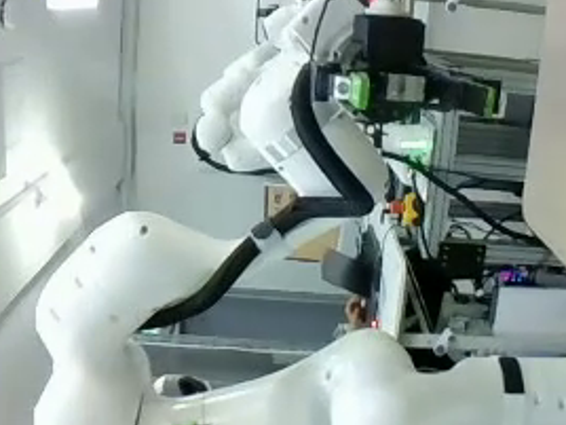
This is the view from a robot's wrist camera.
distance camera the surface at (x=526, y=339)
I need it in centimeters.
220.4

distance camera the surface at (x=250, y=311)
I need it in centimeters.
539.4

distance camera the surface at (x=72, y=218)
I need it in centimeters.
448.2

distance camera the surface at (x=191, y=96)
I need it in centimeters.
563.9

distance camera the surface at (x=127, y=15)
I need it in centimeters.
535.5

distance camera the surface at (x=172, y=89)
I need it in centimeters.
562.3

